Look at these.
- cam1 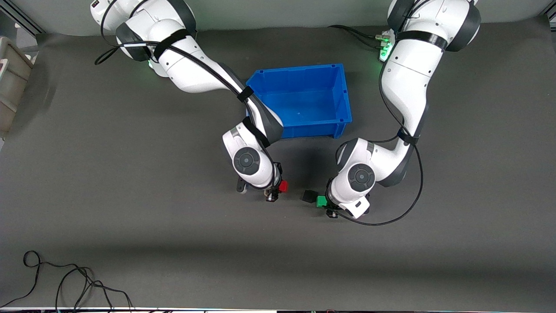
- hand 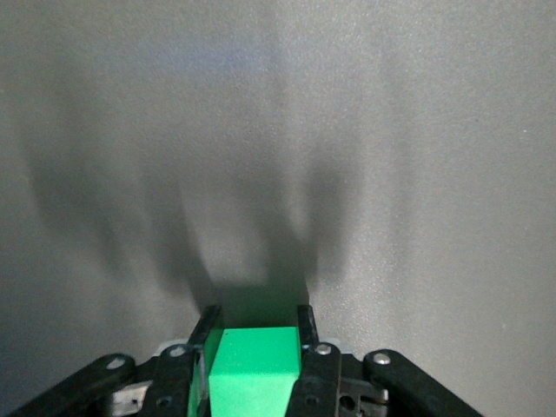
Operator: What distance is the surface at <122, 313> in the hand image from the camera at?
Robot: ~0.159 meters
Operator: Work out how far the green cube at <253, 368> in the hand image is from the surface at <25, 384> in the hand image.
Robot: ~0.130 meters
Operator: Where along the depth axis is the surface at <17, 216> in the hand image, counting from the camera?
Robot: ~0.146 meters
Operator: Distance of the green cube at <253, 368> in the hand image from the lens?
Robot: ~0.125 meters
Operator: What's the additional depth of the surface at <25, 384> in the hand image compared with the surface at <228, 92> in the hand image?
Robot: ~0.037 meters
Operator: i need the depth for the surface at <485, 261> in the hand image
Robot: ~0.153 meters
